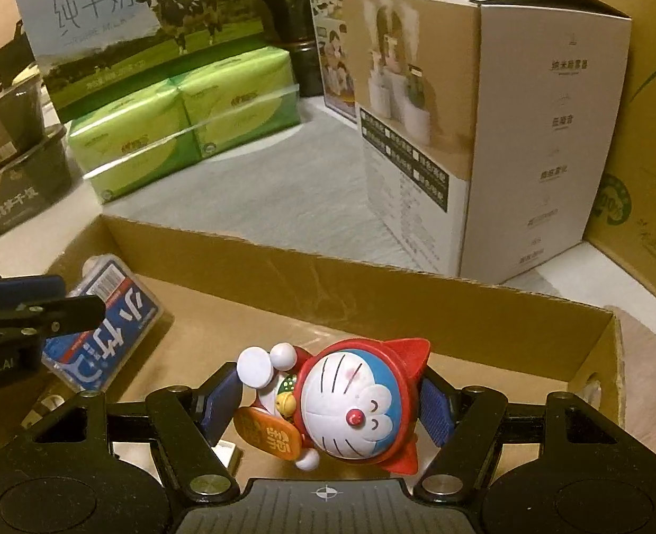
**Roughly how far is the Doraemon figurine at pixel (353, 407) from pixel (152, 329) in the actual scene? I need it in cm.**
about 20.0 centimeters

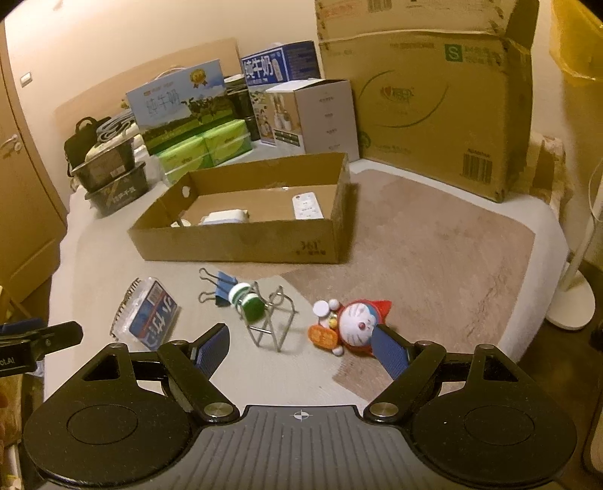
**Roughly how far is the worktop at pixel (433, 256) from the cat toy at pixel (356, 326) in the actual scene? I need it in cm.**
about 16.4 centimeters

